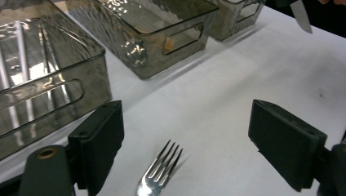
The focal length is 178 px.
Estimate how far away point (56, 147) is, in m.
0.064
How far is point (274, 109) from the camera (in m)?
0.084
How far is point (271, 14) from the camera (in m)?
0.474
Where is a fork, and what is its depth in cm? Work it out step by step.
Pixel: (161, 173)
Opposite edges: (150, 165), (170, 178)
Span in the image = √((170 - 150)² + (178 - 165)²) = 24 px
Actual span ≈ 2.4 cm
Distance from the camera = focal length × actual span / span in the image = 178 × 2.4 / 24 = 17.8 cm
